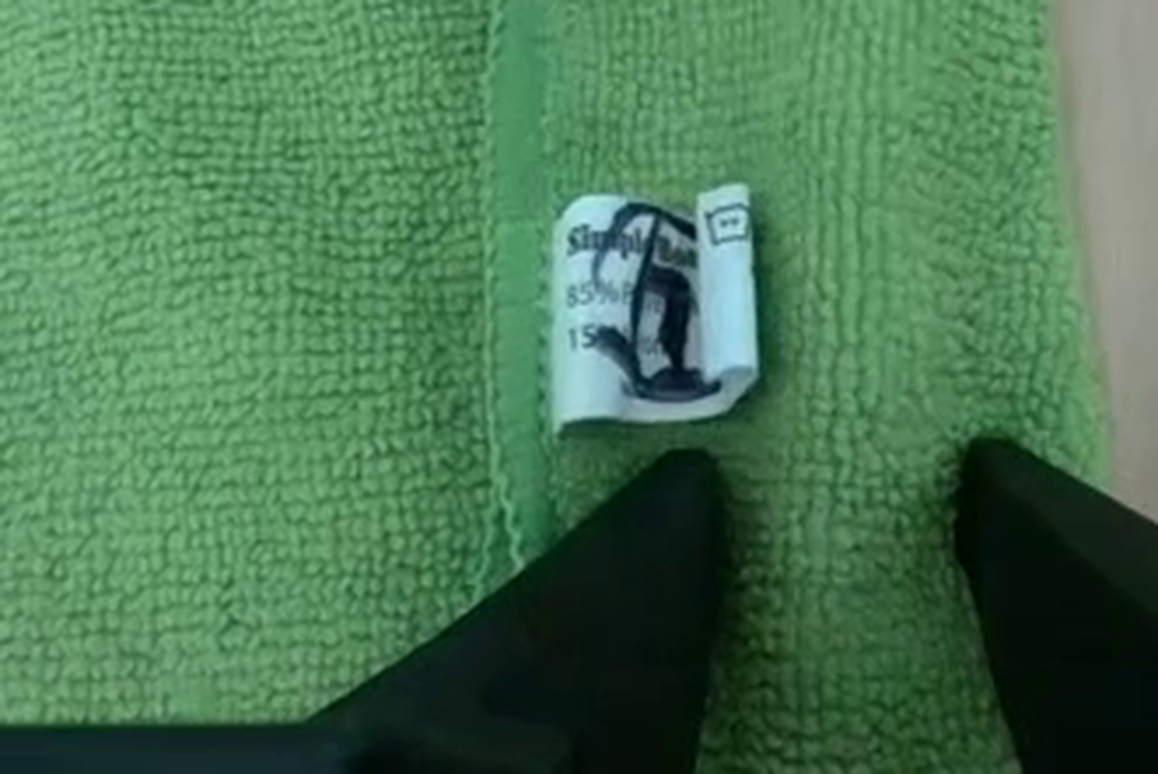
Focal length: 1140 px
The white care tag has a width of 1.8 centimeters.
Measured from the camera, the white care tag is 10.2 centimeters away.
